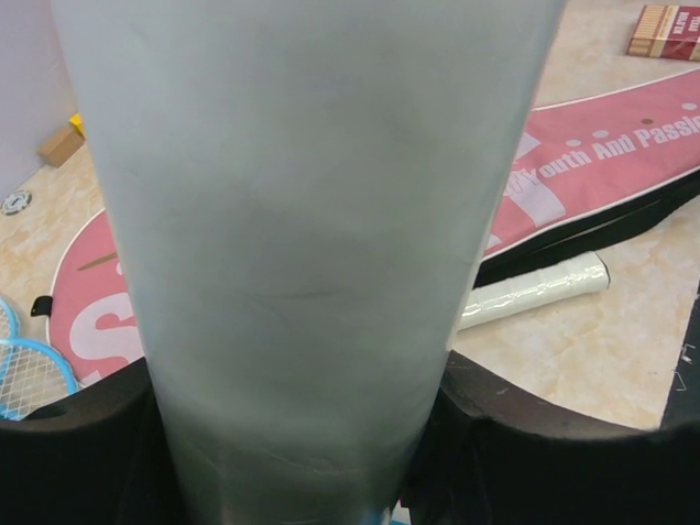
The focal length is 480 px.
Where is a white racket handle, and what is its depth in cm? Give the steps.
Pixel: (579, 276)
Endpoints: (525, 274), (536, 307)
Size in the image = sqrt((536 - 525)^2 + (307 - 274)^2) = 35 px
Actual size: about 2.6 cm
Distance from the camera = focal length * actual size / size in the image = 480 * 2.6 / 35 = 35.7 cm
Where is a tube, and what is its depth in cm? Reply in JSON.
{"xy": [304, 122], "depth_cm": 5.0}
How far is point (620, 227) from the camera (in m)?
0.379
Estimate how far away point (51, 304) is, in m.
0.441
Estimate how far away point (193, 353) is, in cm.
7.4
